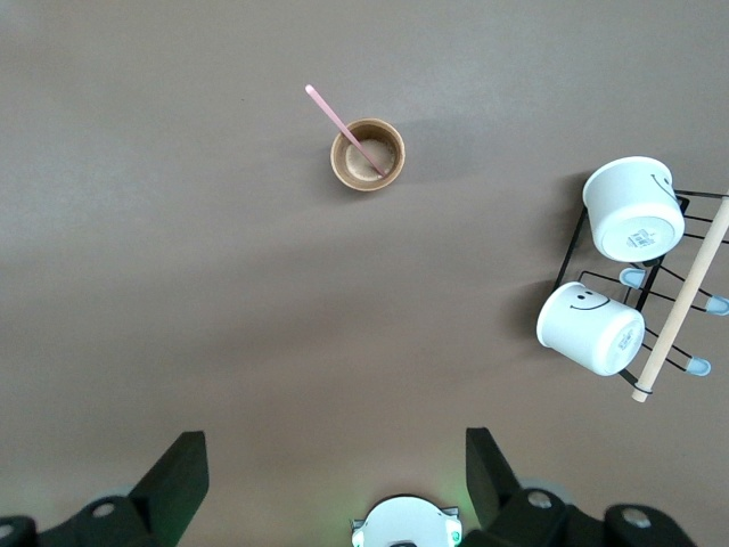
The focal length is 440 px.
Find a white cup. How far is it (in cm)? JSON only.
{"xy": [636, 219], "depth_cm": 45.6}
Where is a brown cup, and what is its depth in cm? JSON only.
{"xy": [370, 128], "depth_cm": 50.4}
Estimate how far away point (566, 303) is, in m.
0.528
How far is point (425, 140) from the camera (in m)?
0.591
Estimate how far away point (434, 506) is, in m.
0.736
